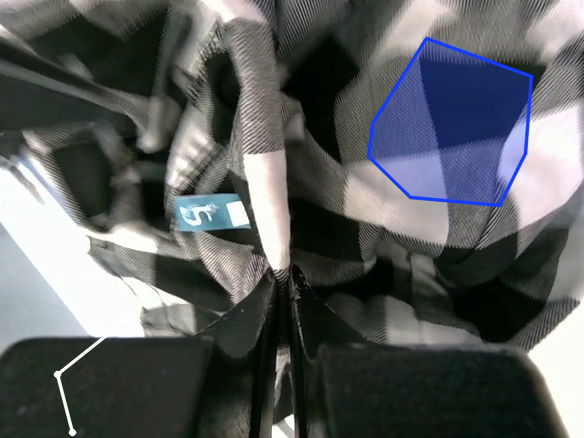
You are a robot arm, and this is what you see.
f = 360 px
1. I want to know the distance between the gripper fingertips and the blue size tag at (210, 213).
The fingertips are 1.6 in from the blue size tag at (210, 213).
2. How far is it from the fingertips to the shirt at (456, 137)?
3.3 in.
